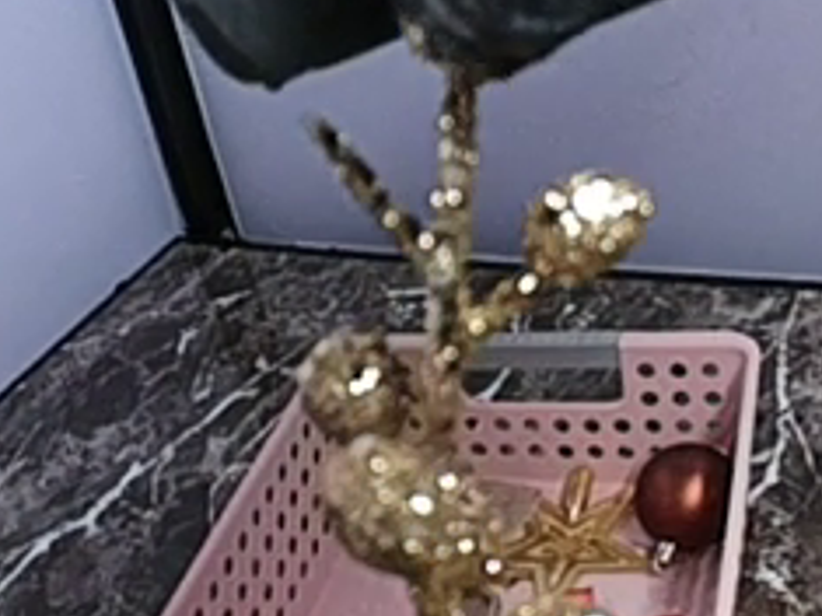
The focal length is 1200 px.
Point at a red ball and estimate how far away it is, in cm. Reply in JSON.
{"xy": [680, 495], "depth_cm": 48.9}
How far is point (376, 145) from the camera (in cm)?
86.7
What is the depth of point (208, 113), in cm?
94.2
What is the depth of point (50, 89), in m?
0.842
